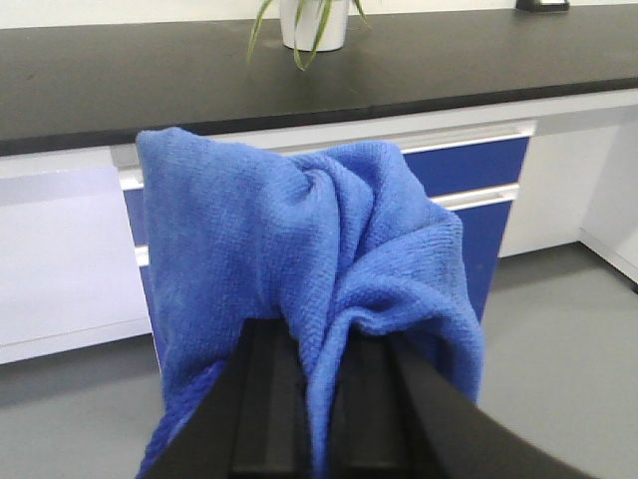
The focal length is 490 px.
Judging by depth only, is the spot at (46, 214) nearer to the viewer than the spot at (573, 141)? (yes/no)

yes

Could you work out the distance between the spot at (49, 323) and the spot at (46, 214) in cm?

32

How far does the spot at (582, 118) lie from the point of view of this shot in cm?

151

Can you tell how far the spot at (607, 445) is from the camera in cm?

116

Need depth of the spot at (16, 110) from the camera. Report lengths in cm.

77

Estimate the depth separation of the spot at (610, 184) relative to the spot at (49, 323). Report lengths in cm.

38

